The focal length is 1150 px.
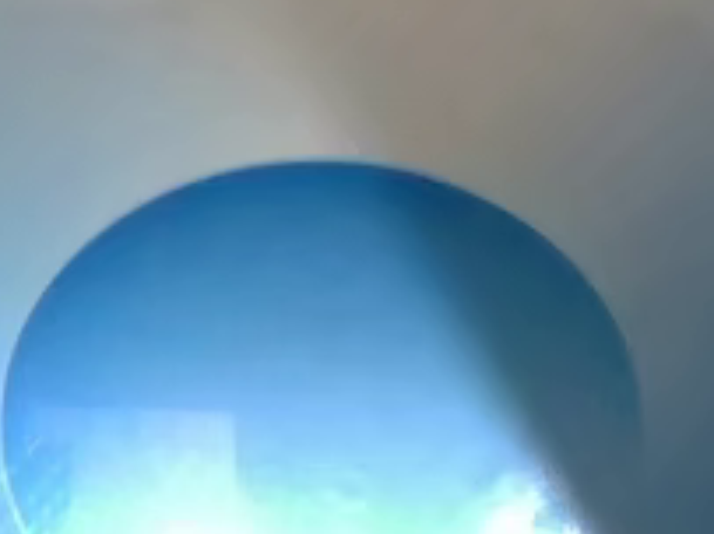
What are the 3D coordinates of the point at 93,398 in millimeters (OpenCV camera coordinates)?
(-19, 9, 80)

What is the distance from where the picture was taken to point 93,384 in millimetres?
80

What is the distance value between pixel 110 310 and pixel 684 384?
0.134ft

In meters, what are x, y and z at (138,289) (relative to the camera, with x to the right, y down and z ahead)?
(-0.015, 0.002, 0.077)

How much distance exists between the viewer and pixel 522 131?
74 millimetres

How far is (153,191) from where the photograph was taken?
0.074m

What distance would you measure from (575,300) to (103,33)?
0.118 ft

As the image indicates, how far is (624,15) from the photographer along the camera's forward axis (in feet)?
0.233

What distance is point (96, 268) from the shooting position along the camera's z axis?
0.251 feet

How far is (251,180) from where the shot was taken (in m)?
0.075

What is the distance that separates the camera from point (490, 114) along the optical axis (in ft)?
0.240

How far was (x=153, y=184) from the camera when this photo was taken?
0.243 ft

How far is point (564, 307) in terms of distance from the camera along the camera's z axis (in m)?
0.079

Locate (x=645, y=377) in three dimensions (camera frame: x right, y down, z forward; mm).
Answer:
(20, 8, 82)

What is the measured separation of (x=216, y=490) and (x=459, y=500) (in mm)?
18

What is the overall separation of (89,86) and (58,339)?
0.018 meters
